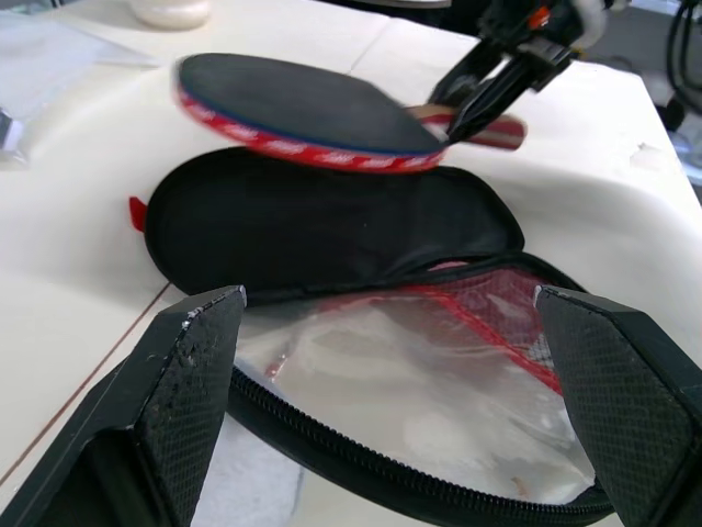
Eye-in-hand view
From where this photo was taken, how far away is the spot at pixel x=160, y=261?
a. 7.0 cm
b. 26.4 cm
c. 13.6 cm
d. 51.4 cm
b
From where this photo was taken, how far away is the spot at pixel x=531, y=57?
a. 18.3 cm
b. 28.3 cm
b
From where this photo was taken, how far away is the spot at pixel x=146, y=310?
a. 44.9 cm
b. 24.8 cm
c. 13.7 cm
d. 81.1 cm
b
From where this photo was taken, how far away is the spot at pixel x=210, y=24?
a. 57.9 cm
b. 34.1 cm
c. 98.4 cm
a
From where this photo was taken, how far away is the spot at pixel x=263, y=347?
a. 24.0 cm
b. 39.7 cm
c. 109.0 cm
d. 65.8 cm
a
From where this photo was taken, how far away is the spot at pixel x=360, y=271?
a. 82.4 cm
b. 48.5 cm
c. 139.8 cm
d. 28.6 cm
d
